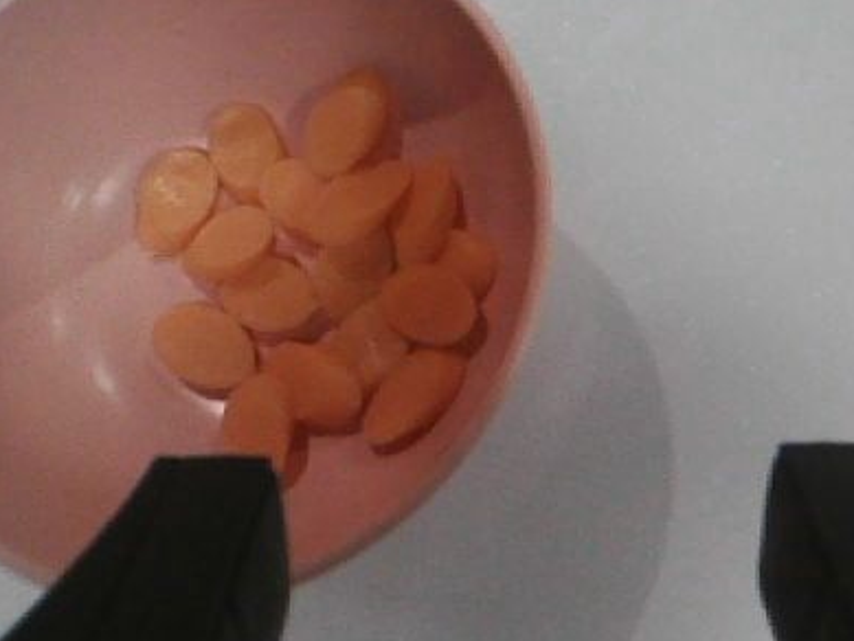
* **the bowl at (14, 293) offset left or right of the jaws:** Left by 10 centimetres
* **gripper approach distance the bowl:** 11 centimetres
